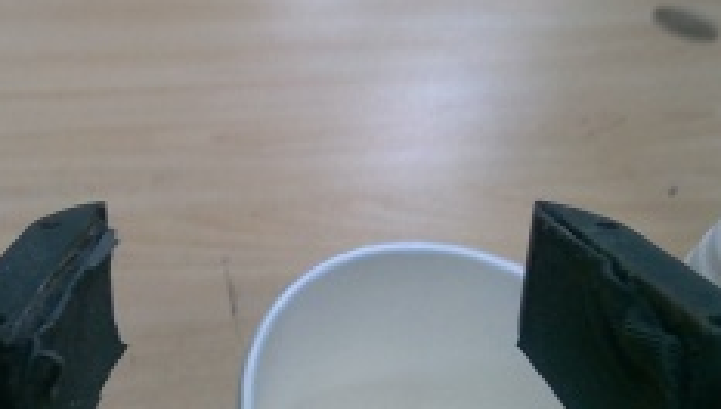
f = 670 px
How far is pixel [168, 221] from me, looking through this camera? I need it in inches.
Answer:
About 11.7 inches from the camera.
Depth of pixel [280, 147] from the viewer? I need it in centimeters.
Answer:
About 35.2 centimeters from the camera.
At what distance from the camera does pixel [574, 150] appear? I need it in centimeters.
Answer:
40.7 centimeters.
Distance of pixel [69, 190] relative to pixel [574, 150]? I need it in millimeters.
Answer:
~278 millimeters
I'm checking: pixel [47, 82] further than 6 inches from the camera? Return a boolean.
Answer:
true
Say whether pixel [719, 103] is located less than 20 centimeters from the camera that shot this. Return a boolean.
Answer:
false
